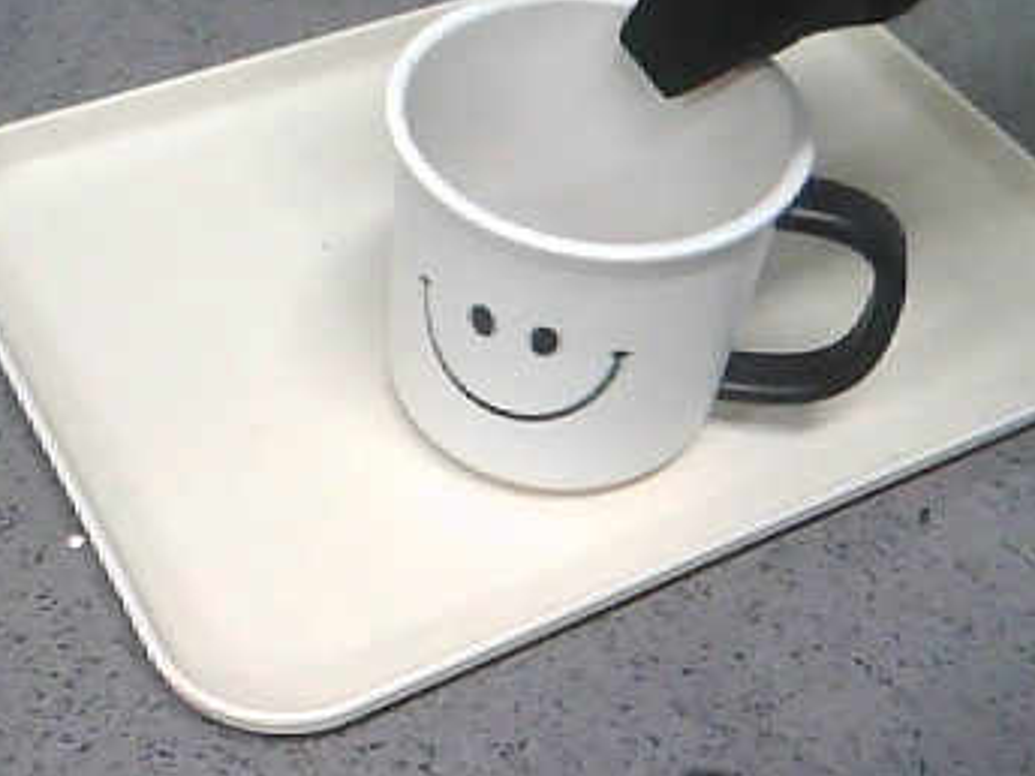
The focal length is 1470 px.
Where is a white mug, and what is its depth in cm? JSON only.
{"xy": [582, 218], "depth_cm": 38.7}
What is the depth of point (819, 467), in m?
0.383
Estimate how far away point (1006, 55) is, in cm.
50.0
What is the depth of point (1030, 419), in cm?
38.9
